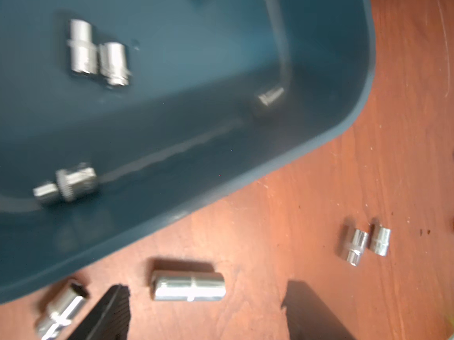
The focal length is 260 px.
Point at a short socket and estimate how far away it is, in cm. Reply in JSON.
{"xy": [73, 296], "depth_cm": 14.1}
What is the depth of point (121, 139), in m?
0.158
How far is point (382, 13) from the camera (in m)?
0.252
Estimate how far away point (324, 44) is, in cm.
17.6
